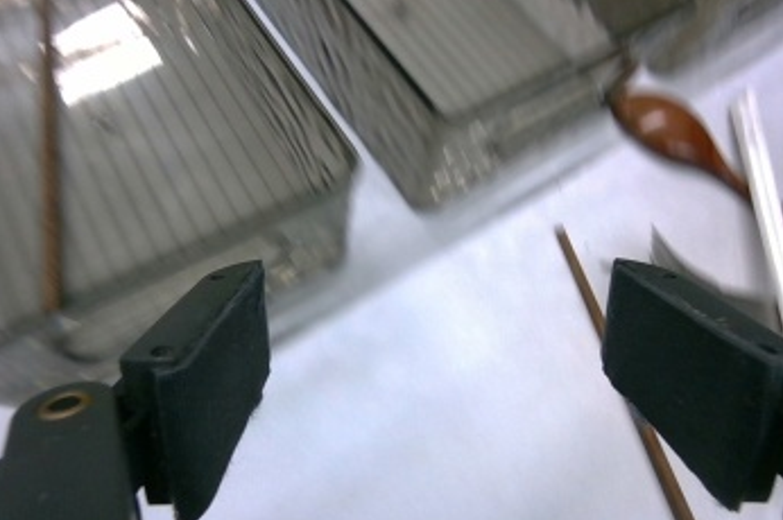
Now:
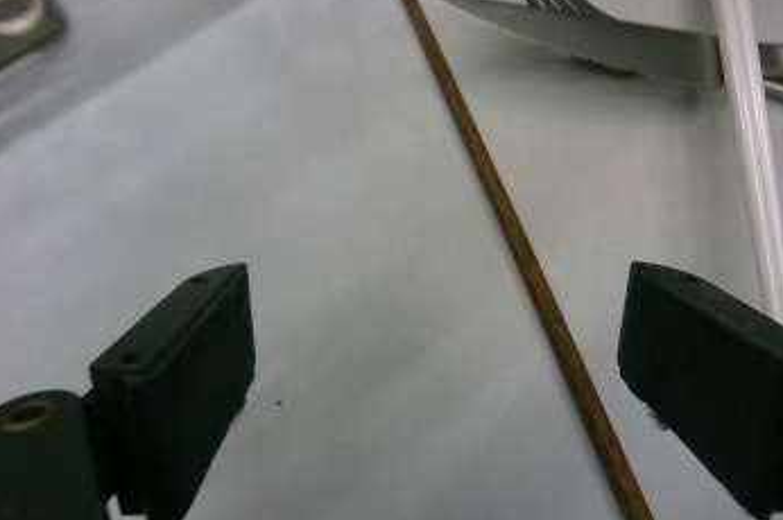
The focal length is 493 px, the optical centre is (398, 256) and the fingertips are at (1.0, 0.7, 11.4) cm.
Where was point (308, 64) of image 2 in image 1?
[503, 290]
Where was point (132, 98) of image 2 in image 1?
[387, 304]
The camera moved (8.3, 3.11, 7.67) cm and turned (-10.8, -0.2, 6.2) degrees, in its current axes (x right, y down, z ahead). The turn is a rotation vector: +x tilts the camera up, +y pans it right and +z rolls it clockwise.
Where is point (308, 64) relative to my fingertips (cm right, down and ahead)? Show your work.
Same point in image 1: (503, 290)
Lens distortion: small
With the camera's turn undone = (503, 290) rotated by (10.8, 0.2, -6.2) degrees = (504, 185)
Disparity in x = 504 - 308 = 196 px
Pixels from centre = 504 - 398 = 106 px
Depth = (focal length × move right - pixels from centre × move ahead) / disparity = (493 × 8.3 - 106 × 7.67) / 196 = (4091.9 - 813.02) / 196 = 3278.88 / 196 = 16.7 cm
Right of the camera = (x - centre x) × depth / focal length = (308 - 398) × 16.7 / 493 = -3.0 cm
Down from the camera = (y - centre y) × depth / focal length = (64 - 256) × 16.7 / 493 = -6.5 cm
Offset = (right, down, depth) - fingertips = (-3.0, -6.5, 16.7) - (1.0, 0.7, 11.4) = (-4.0, -7.2, 5.3) cm
Between the fingers? no
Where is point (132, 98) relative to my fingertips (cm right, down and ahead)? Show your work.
Same point in image 1: (387, 304)
Lens distortion: small
With the camera's turn undone = (387, 304) rotated by (10.8, 0.2, -6.2) degrees = (389, 212)
Disparity in x = 389 - 132 = 257 px
Pixels from centre = 389 - 398 = -9 px
Depth = (focal length × move right - pixels from centre × move ahead) / disparity = (493 × 8.3 - (-9) × 7.67) / 257 = (4091.9 - (-69.03)) / 257 = 4160.93 / 257 = 16.2 cm
Right of the camera = (x - centre x) × depth / focal length = (132 - 398) × 16.2 / 493 = -8.7 cm
Down from the camera = (y - centre y) × depth / focal length = (98 - 256) × 16.2 / 493 = -5.2 cm
Offset = (right, down, depth) - fingertips = (-8.7, -5.2, 16.2) - (1.0, 0.7, 11.4) = (-9.7, -5.9, 4.8) cm
Between the fingers? no
